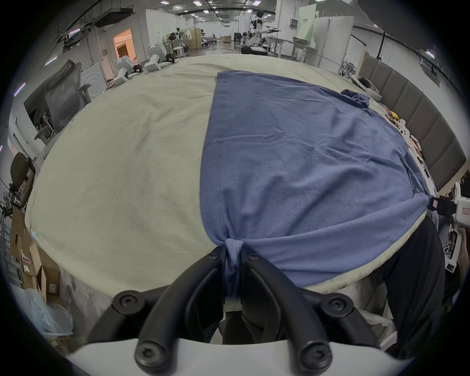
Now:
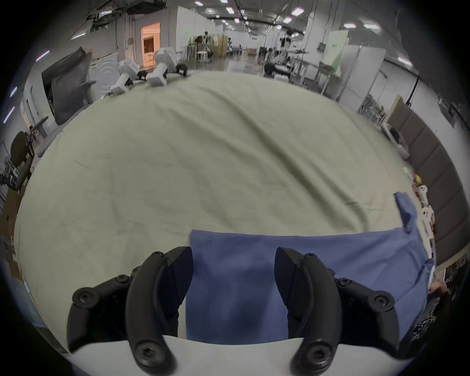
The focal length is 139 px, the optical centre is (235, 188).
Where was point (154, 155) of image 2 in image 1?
[173, 85]
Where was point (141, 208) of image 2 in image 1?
[172, 95]
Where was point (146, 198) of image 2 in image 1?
[173, 93]
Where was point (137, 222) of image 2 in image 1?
[170, 98]
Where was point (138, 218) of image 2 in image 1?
[171, 98]
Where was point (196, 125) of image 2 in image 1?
[194, 75]
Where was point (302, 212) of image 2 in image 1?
[256, 86]
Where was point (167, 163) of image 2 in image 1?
[182, 85]
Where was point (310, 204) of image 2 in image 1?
[262, 85]
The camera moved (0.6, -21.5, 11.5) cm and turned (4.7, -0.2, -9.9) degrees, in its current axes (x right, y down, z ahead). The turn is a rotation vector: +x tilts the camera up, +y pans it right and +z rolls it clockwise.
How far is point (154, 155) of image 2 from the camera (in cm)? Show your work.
Match in image 1: (173, 85)
Lens distortion: too large to triangulate
Estimated depth ≈ 17.5 cm
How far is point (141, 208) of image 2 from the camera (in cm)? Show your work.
Match in image 1: (172, 95)
Lens distortion: too large to triangulate
Estimated depth ≈ 13.0 cm
